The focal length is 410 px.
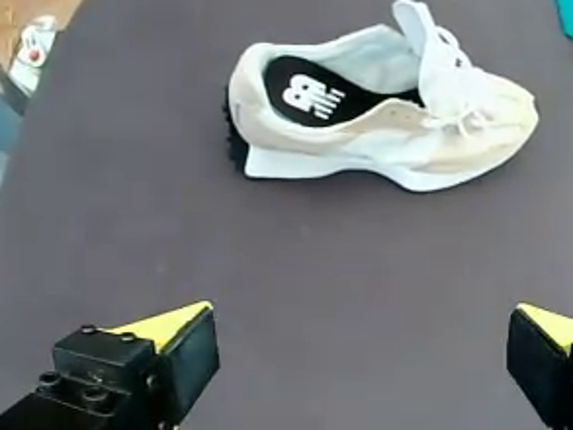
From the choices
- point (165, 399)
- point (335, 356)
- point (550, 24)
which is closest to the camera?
point (165, 399)

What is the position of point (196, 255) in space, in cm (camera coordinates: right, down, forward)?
(-8.1, 3.7, 36.3)

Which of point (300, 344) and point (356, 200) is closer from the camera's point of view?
point (300, 344)

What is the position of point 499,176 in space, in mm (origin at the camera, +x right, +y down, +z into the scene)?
(211, -35, 370)

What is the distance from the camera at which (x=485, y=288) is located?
0.345 meters

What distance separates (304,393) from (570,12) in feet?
1.802

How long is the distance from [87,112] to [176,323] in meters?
0.380

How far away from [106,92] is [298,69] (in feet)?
0.748

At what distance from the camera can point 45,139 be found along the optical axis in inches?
15.58

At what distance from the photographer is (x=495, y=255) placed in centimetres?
35.2

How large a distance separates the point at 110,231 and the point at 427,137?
0.299 metres

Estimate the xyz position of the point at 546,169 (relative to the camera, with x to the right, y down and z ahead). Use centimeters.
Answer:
(27.2, -4.3, 37.0)

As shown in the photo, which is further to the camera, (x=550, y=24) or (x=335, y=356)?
(x=550, y=24)

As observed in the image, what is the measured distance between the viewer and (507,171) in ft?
1.217

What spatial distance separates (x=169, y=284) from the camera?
35.7 cm

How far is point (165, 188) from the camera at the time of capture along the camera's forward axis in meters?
0.378

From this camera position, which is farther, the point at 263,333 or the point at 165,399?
the point at 263,333

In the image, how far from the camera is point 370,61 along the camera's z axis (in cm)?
31.9

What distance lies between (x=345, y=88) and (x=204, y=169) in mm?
150

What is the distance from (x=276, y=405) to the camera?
0.330 metres

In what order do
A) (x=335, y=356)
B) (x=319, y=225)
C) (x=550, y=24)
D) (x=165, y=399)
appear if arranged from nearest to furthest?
(x=165, y=399) < (x=335, y=356) < (x=319, y=225) < (x=550, y=24)

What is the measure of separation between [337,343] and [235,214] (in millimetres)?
144

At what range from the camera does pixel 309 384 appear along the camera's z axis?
333 millimetres
